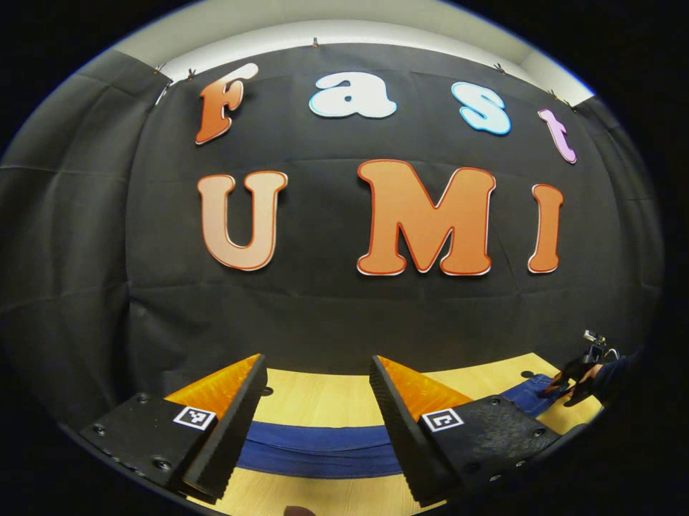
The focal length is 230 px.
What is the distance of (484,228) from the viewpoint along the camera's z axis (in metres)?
0.512

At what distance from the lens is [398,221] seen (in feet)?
1.726

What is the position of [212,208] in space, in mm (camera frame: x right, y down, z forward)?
(-347, -155, 526)

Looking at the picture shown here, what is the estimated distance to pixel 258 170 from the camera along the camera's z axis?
1.710 ft

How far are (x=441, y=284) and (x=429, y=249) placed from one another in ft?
0.377

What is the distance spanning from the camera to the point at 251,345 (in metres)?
0.588

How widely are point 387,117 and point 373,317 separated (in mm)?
600

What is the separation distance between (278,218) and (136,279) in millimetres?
537

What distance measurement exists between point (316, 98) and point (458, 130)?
39.4 cm

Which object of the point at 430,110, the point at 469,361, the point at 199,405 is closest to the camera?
the point at 199,405

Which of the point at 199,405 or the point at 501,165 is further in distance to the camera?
the point at 501,165

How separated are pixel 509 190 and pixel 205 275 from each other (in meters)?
0.882

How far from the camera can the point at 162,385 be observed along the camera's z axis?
48.8cm

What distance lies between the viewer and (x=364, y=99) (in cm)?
47.0

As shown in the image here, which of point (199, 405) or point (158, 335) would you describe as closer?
point (199, 405)

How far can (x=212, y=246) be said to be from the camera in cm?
53.9

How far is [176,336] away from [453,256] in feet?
2.812

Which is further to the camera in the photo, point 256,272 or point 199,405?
point 256,272

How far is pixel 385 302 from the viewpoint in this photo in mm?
577

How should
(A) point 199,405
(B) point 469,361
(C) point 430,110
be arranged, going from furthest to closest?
(B) point 469,361 > (C) point 430,110 > (A) point 199,405

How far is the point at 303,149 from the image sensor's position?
51.0 centimetres

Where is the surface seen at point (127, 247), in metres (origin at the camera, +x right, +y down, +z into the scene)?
(-0.709, -0.046, 0.502)

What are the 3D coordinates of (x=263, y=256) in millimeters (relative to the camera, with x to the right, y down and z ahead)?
(-205, -6, 551)
